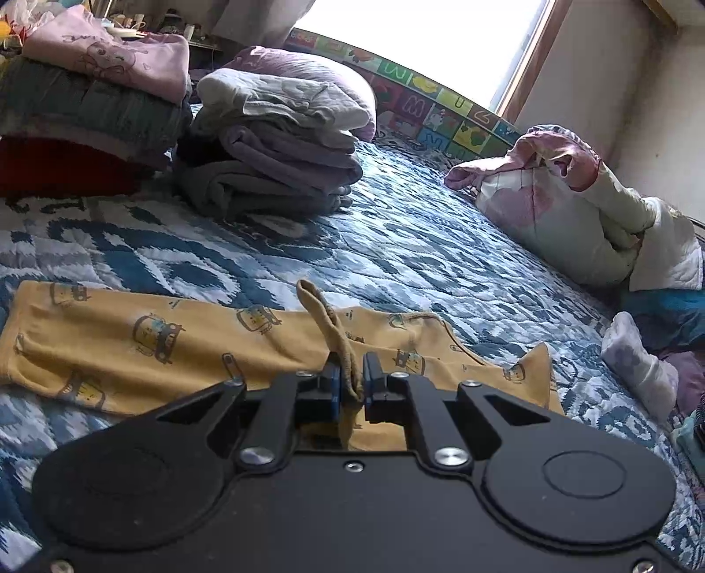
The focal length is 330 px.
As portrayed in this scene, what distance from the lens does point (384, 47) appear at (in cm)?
138.3

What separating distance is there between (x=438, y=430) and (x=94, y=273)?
9.52 inches

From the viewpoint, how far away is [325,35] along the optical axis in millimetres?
1331

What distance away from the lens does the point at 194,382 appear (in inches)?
6.24

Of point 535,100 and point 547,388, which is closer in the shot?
point 547,388

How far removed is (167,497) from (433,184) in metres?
1.17

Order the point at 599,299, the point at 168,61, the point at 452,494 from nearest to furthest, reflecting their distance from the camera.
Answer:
1. the point at 452,494
2. the point at 168,61
3. the point at 599,299

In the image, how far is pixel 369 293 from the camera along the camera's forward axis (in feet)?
1.05

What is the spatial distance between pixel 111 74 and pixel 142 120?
0.07m

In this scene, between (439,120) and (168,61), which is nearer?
(168,61)

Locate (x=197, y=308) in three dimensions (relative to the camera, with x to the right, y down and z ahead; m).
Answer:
(-0.104, 0.016, 0.201)

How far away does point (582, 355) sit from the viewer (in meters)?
0.44

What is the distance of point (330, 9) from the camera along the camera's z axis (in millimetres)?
1262

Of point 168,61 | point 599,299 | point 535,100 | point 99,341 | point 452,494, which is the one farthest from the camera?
point 535,100

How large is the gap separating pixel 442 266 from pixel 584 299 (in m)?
0.58

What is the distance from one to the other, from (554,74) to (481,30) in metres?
0.47

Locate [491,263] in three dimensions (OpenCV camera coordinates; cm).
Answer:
(25.2, -3.8, 57.1)

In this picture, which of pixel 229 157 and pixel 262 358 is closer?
pixel 262 358

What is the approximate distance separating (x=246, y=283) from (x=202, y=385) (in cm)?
10.9

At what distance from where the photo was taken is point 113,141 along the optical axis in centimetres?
25.0

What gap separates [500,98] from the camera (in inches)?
59.49

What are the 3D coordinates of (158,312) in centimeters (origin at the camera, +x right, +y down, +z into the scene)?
(-12.3, 1.8, 18.1)

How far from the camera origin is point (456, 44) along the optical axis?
1.37 meters
